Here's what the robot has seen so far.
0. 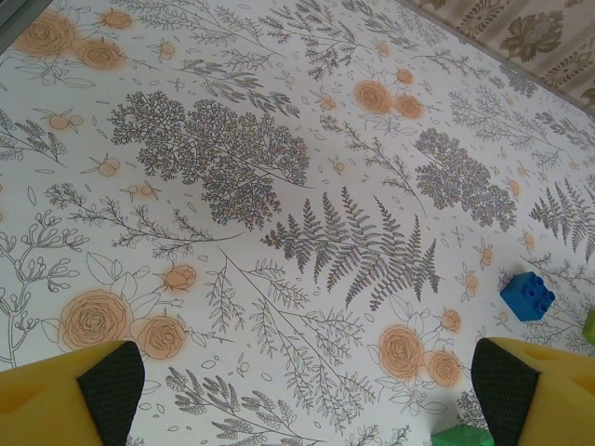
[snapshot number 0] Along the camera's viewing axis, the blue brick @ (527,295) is 31.5 cm out.
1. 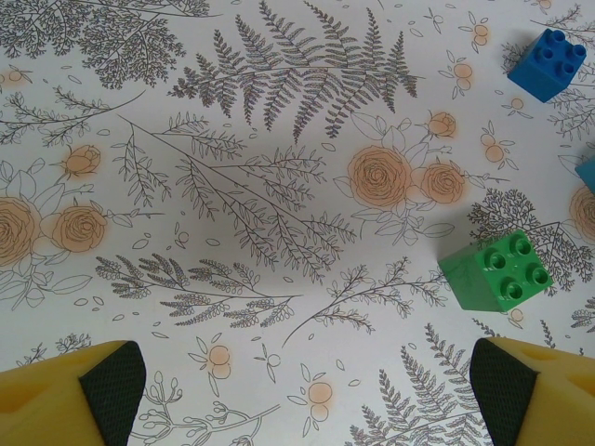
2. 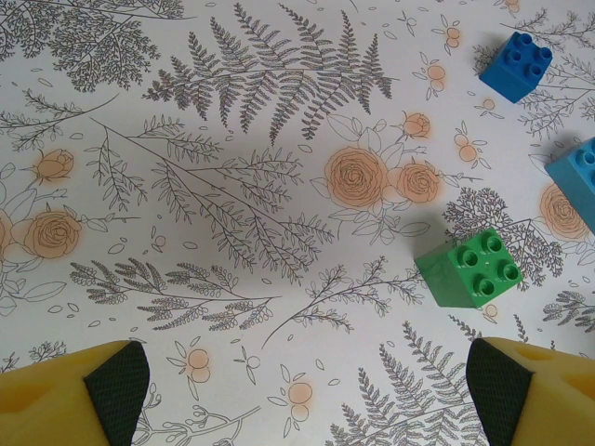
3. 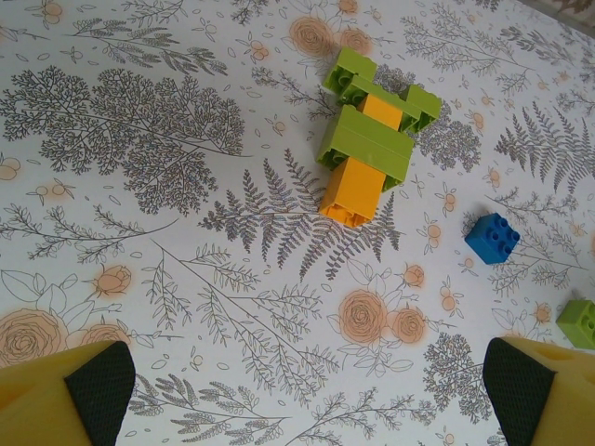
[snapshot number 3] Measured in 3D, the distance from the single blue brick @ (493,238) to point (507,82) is 18.4 cm.
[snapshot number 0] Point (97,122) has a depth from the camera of 26.3 cm.
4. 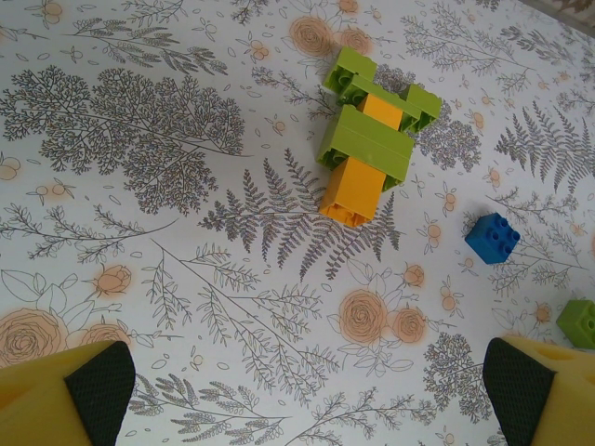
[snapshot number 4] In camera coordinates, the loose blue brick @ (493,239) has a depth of 30.5 cm.
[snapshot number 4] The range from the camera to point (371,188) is 26.3 cm.
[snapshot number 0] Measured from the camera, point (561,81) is 49.2 cm away.
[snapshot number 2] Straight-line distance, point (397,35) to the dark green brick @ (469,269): 17.1 cm.
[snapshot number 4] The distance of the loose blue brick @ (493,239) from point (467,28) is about 23.0 cm.
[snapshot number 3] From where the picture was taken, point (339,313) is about 26.9 cm away.
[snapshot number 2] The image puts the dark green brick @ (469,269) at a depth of 18.2 cm.
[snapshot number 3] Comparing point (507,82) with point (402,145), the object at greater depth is point (507,82).
